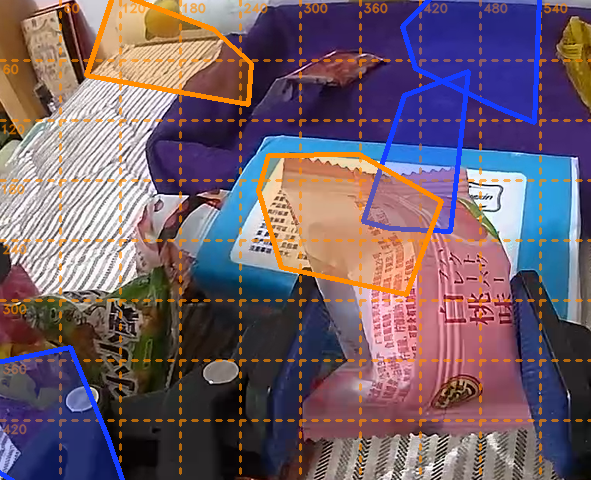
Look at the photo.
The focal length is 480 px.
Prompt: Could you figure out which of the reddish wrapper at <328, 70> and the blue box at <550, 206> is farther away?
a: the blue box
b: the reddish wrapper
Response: b

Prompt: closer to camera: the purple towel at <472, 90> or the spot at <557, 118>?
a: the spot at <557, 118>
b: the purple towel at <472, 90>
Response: a

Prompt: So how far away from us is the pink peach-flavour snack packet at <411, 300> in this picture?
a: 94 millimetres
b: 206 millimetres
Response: a

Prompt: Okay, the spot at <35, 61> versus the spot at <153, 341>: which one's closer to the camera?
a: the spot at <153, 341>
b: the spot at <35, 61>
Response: a

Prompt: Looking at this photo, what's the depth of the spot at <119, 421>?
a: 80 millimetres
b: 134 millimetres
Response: a

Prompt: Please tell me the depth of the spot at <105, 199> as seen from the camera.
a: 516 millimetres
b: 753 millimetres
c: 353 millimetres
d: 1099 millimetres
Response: c

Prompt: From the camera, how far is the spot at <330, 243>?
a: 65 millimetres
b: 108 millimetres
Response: b

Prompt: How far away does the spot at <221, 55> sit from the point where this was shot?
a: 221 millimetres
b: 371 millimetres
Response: b

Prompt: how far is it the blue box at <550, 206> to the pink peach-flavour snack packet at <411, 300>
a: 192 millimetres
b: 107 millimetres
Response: b

